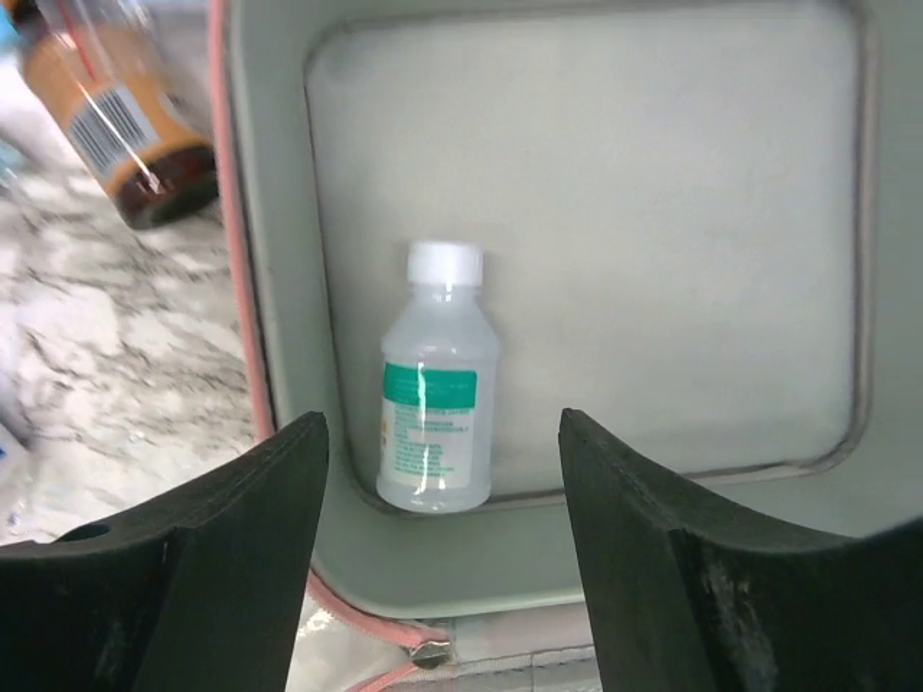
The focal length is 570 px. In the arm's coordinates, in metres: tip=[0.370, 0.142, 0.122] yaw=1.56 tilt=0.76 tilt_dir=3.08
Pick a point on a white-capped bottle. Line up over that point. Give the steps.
White-capped bottle: pixel (440, 349)
Spot straight below the gripper: (441, 387)
Offset right in the picture ≈ 0.000 m
Offset up in the picture ≈ 0.013 m
Picture right, in the arm's axes = (cos(yaw), sin(yaw)) = (cos(1.56), sin(1.56)) = (0.011, 1.000)
Picture up, in the arm's axes = (-sin(yaw), cos(yaw)) = (-1.000, 0.011)
Move = offset right × picture right + offset up × picture up = 0.000 × (0.011, 1.000) + 0.013 × (-1.000, 0.011) = (-0.013, 0.000) m
New position = tip + move = (0.370, 0.142) + (-0.013, 0.000) = (0.357, 0.142) m
Distance to move = √((-0.013)² + 0.000²) = 0.013 m
Lined up already (within 0.02 m)? 0.013 < 0.02, so yes
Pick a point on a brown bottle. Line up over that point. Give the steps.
Brown bottle: pixel (94, 68)
Spot straight below the gripper: (441, 387)
Offset right in the picture ≈ -0.115 m
Offset up in the picture ≈ 0.110 m
Picture right, in the arm's axes = (cos(yaw), sin(yaw)) = (cos(1.56), sin(1.56)) = (0.011, 1.000)
Picture up, in the arm's axes = (-sin(yaw), cos(yaw)) = (-1.000, 0.011)
Move = offset right × picture right + offset up × picture up = -0.115 × (0.011, 1.000) + 0.110 × (-1.000, 0.011) = (-0.111, -0.114) m
New position = tip + move = (0.370, 0.142) + (-0.111, -0.114) = (0.259, 0.028) m
Distance to move = √((-0.111)² + (-0.114)²) = 0.159 m
Lined up already (within 0.02 m)? 0.159 ≥ 0.02, so no
